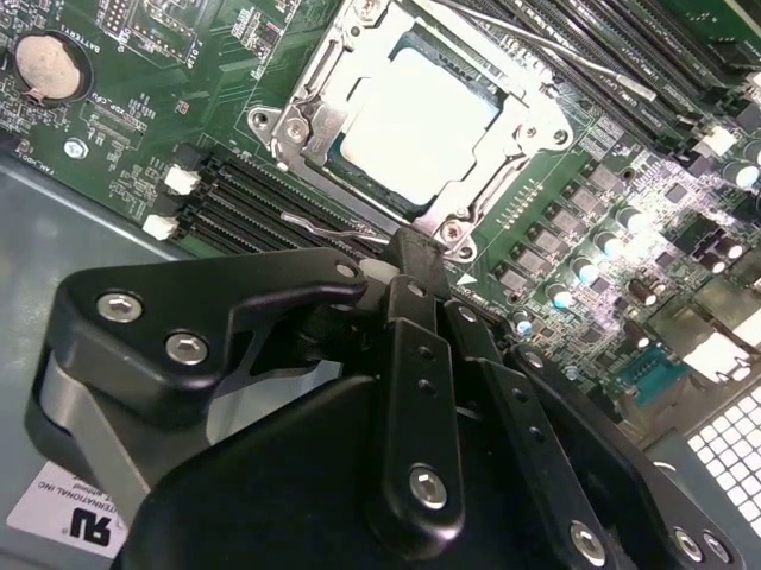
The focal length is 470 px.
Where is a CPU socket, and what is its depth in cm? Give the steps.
Pixel: (410, 119)
Edge pixels: (319, 45), (498, 198)
Size in pixels = sqrt((498 - 319)^2 + (198 - 45)^2) = 235 px
Physical size: about 8.5 cm
Depth = focal length * physical size / size in pixels = 470 * 8.5 / 235 = 17.0 cm
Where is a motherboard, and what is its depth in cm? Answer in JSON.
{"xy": [585, 195], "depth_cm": 18.0}
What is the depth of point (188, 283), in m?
0.08
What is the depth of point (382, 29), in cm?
15.3
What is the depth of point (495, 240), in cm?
19.6
